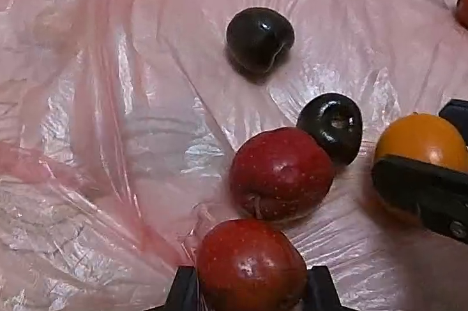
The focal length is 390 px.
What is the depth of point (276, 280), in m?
0.10
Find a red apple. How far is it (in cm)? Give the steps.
Pixel: (251, 282)
Opposite edges: (208, 306), (286, 238)
Size in pixels = sqrt((286 - 208)**2 + (306 - 238)**2) = 103 px
Actual size ~ 3.0 cm
Depth = focal length * actual size / size in pixels = 390 * 3.0 / 103 = 11.4 cm
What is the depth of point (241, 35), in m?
0.15
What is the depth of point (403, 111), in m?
0.16
